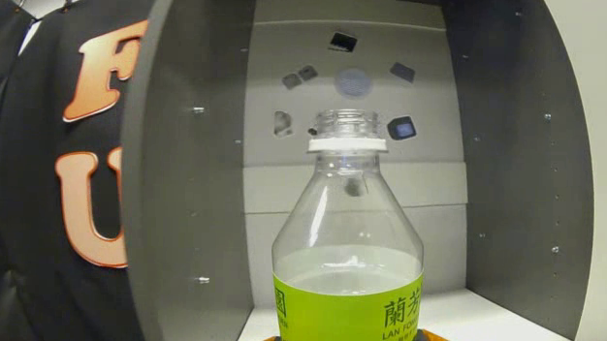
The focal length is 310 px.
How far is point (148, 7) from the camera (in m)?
0.579
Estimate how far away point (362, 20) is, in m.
0.481
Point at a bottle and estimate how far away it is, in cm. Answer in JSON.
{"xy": [346, 248], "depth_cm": 10.5}
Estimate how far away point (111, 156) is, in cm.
54.3
